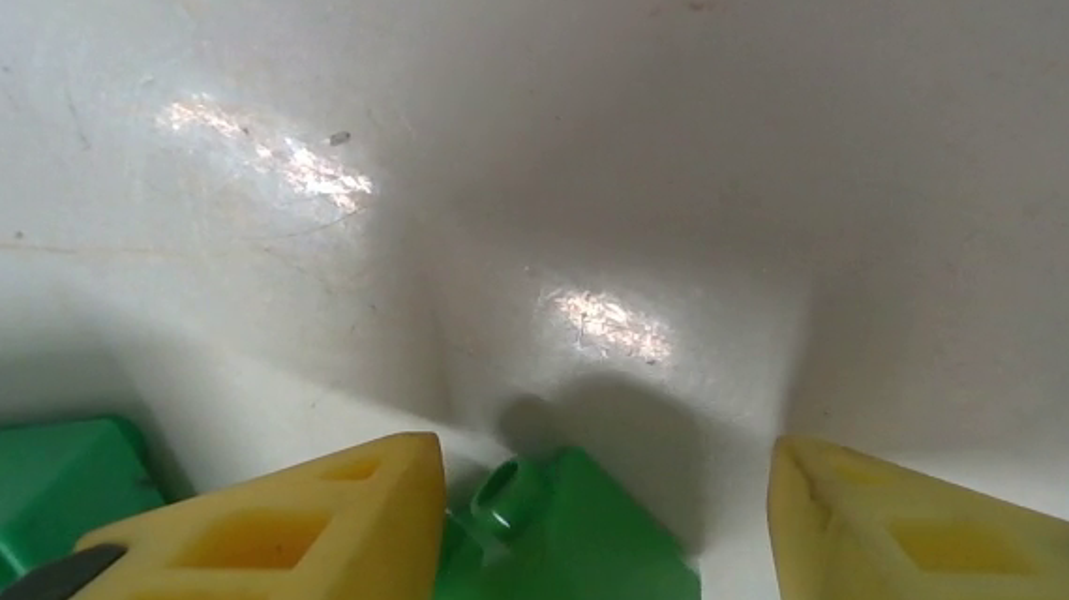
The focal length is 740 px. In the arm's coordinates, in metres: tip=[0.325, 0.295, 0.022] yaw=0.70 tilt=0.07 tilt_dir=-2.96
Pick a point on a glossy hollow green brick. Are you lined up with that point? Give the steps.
Glossy hollow green brick: at (556, 567)
Going straight down, the gripper lands at: (607, 469)
Offset right in the image ≈ -0.005 m
Offset up in the image ≈ -0.003 m
Image right, in the arm's axes = (cos(yaw), sin(yaw)) = (cos(0.70), sin(0.70)) = (0.765, 0.644)
Image up, in the arm's axes = (-sin(yaw), cos(yaw)) = (-0.644, 0.765)
Move = offset right * image right + offset up * image up = -0.005 * (0.765, 0.644) + (-0.003) * (-0.644, 0.765) = (-0.002, -0.006) m
Goal = tip + move = (0.325, 0.295) + (-0.002, -0.006) = (0.323, 0.289) m
Length of the move = sqrt((-0.002)^2 + (-0.006)^2) = 0.006 m
Lined up (within 0.02 m)? 0.006 < 0.02, so yes
